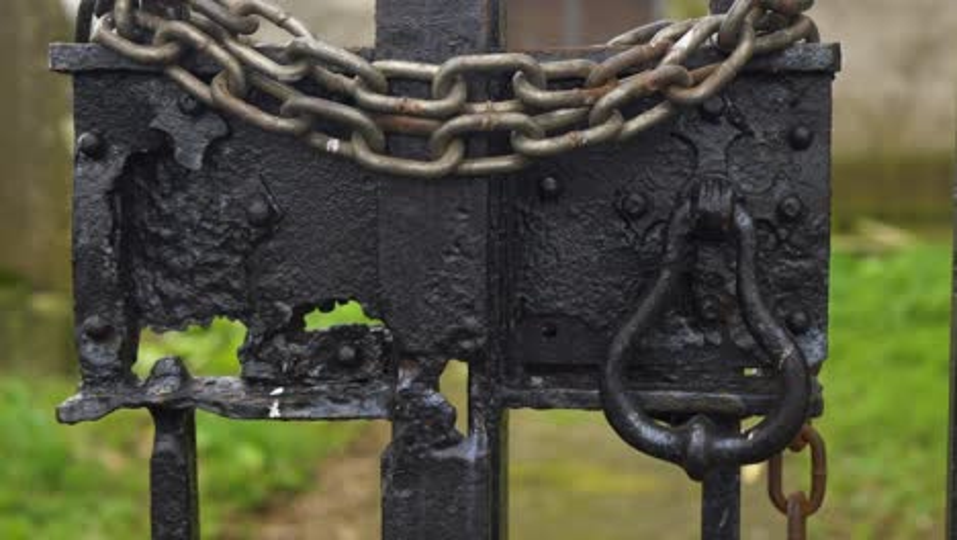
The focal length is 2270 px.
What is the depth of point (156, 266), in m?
1.19
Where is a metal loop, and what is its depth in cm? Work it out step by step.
Pixel: (700, 430)
Edges: (688, 201), (702, 477)
Size in pixels = √((702 - 688)² + (477 - 201)²) = 276 px
True size ≈ 13.5 cm
Depth = focal length × true size / size in pixels = 2270 × 13.5 / 276 = 111.0 cm
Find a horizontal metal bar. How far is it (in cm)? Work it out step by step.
Pixel: (773, 62)
Edges: (50, 56), (835, 56)
Size in pixels = 835 - 50 = 785 px
True size ≈ 38.5 cm
Depth = focal length × true size / size in pixels = 2270 × 38.5 / 785 = 111.3 cm
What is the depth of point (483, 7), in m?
1.13
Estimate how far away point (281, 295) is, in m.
1.18
